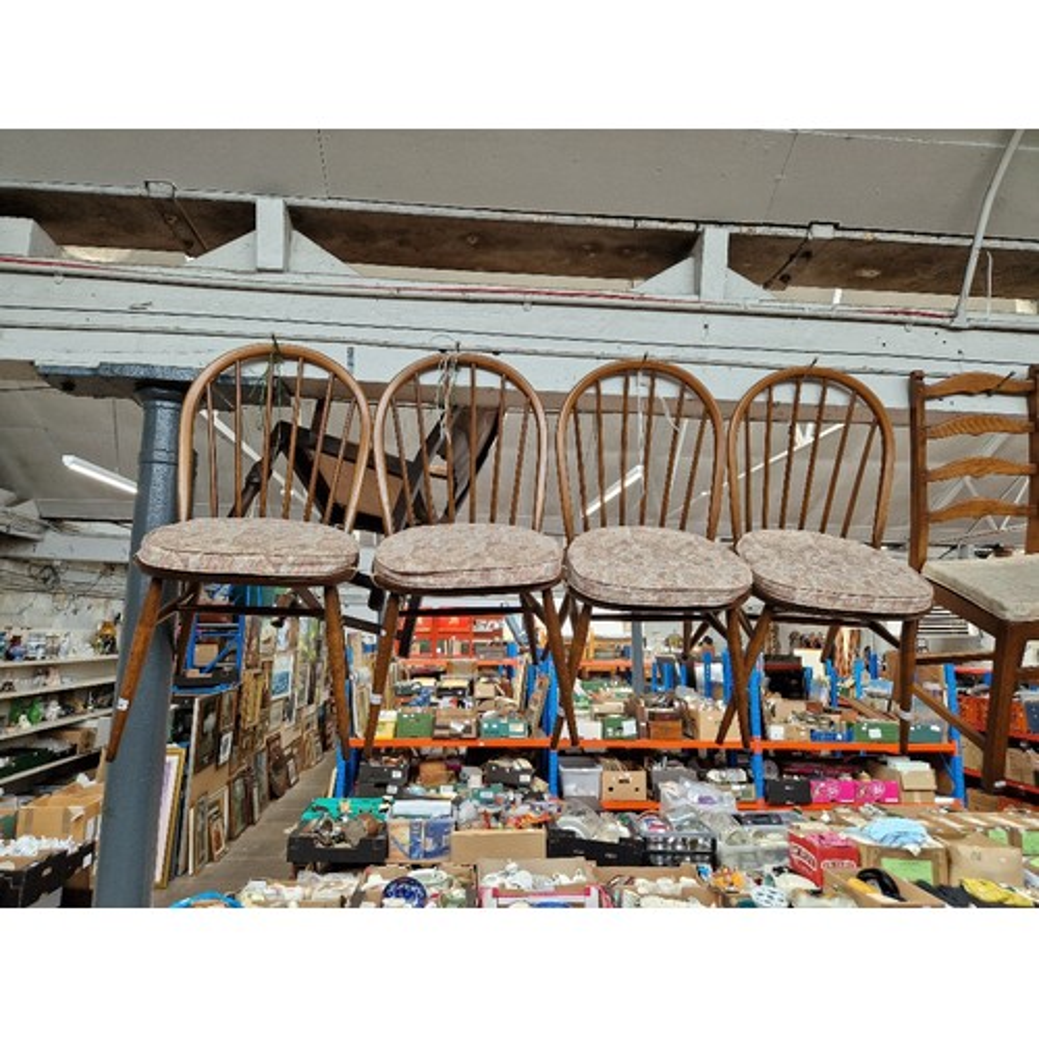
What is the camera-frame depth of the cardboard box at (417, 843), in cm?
281.4
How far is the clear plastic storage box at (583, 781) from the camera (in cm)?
402.0
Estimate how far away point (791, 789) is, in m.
3.90
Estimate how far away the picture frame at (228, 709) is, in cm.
568.0
